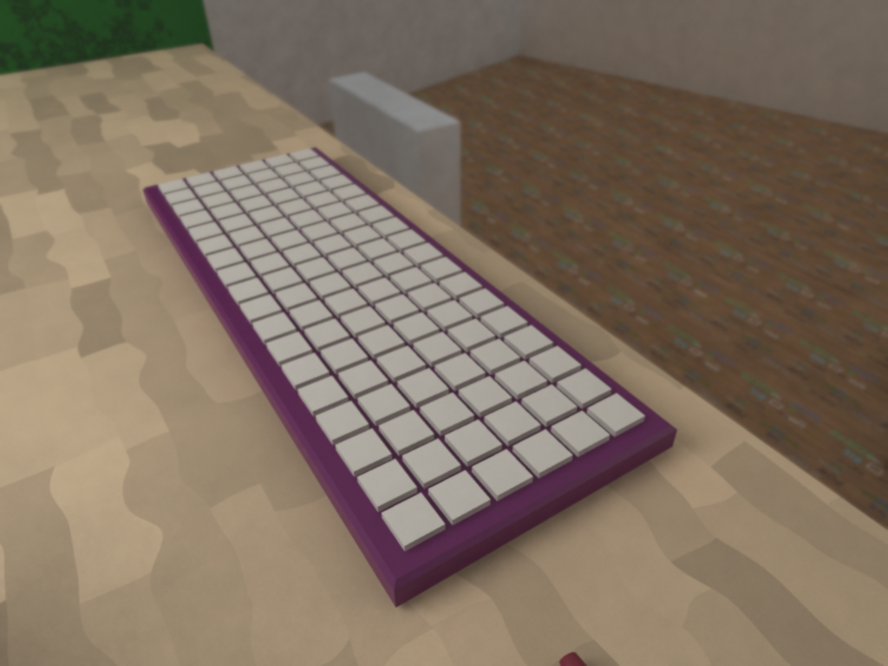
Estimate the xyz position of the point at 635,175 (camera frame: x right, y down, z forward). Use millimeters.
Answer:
(715, -589, 2465)

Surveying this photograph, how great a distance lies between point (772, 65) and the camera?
9.619ft

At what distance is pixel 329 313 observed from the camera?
1.064 ft

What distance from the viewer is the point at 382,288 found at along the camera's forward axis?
341mm

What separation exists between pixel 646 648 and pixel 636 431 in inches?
3.24

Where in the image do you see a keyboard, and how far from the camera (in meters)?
(399, 367), 0.291 meters

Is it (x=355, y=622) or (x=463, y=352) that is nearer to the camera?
(x=355, y=622)

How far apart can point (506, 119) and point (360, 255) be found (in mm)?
2774

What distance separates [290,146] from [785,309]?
161.7cm

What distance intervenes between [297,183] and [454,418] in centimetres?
24.8

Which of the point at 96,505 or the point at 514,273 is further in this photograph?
the point at 514,273

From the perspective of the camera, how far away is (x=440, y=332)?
31.5 cm

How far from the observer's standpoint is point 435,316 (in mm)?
320

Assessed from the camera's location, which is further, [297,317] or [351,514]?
[297,317]

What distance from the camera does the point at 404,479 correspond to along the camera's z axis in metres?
0.240

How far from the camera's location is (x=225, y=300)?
34.0 centimetres

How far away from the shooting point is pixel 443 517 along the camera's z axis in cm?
23.1

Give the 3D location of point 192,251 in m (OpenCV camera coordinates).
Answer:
(-0.146, -0.047, 0.381)
